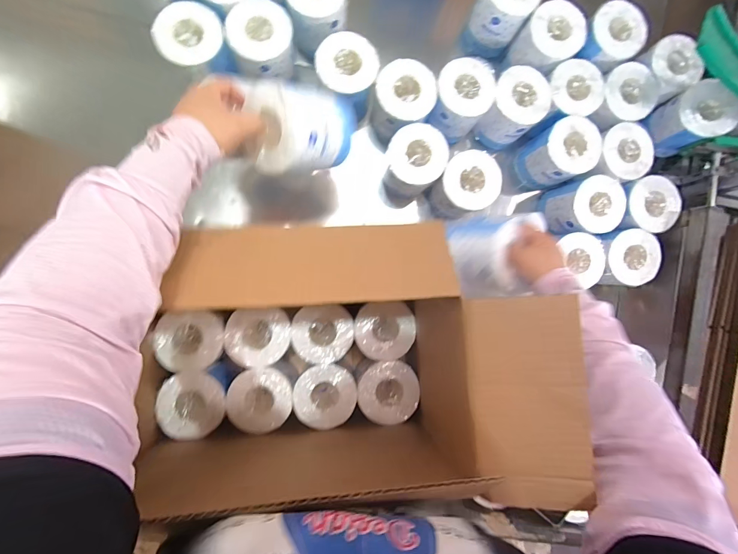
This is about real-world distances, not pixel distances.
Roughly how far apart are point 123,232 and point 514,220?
1.494 ft

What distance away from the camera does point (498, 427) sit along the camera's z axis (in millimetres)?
324

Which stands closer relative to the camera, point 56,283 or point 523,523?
point 56,283

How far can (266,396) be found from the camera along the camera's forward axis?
52.4 cm

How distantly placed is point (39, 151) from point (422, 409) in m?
0.937

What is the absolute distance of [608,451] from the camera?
1.053ft

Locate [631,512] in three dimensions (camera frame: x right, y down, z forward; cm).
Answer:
(20.0, 17.9, 25.8)

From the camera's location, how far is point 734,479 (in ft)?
1.959

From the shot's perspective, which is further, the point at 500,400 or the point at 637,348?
the point at 637,348

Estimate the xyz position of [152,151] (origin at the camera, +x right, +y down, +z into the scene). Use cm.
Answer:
(-19.7, -11.3, 30.7)

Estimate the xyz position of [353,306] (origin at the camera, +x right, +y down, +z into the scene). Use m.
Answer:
(-0.024, 0.046, 0.537)

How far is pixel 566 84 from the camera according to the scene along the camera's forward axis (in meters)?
0.574

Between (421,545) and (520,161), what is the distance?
2.188 feet

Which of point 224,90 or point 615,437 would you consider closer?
point 615,437

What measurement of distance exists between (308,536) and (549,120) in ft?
2.297

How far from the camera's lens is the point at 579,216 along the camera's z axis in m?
0.581

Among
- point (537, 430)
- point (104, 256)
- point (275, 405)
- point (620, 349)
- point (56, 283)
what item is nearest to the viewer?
point (56, 283)

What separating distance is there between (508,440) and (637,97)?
0.634 m

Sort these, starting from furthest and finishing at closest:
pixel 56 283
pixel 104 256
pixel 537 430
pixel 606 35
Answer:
1. pixel 606 35
2. pixel 537 430
3. pixel 104 256
4. pixel 56 283

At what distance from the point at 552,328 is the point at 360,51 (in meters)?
0.498

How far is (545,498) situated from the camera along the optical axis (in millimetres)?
304

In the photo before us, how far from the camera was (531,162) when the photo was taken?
62.4cm

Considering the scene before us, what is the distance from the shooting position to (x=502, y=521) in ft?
1.791
